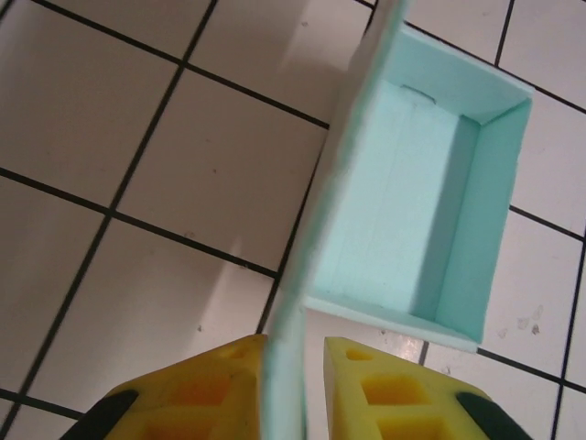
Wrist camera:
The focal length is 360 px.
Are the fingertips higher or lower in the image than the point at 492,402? The fingertips are higher in the image.
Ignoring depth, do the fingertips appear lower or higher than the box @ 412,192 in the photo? The fingertips are lower in the photo.
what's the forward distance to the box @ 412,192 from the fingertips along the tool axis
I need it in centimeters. 15.1 centimeters from the fingertips.
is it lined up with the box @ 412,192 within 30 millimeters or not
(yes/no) No
